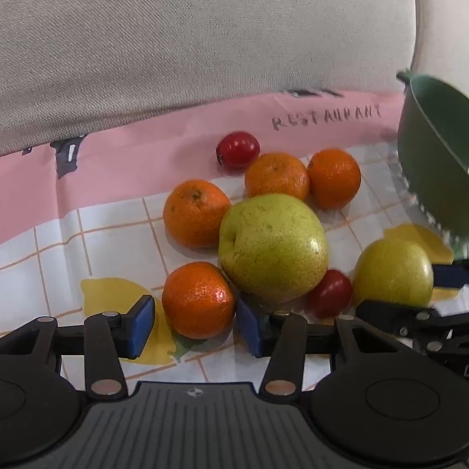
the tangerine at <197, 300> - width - 3.7 cm
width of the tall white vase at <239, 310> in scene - No tall white vase in view
